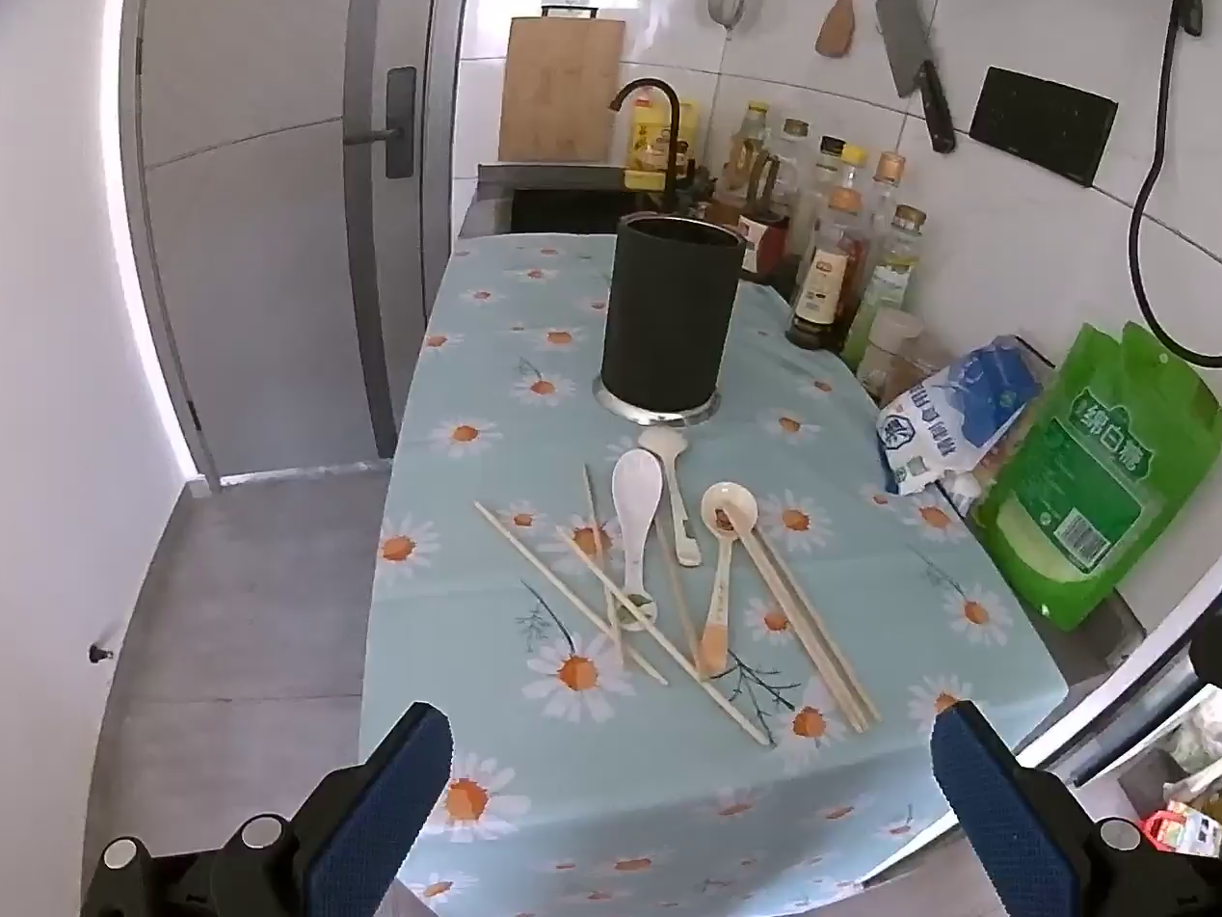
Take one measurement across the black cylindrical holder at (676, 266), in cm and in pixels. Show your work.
Actual span ≈ 10.3 cm
Opposite edges: (607, 312), (728, 327)
Apparent span = √((728 - 607)² + (327 - 312)²) = 122 px
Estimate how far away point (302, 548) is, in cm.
141.6
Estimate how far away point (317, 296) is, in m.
1.225
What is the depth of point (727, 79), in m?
1.044
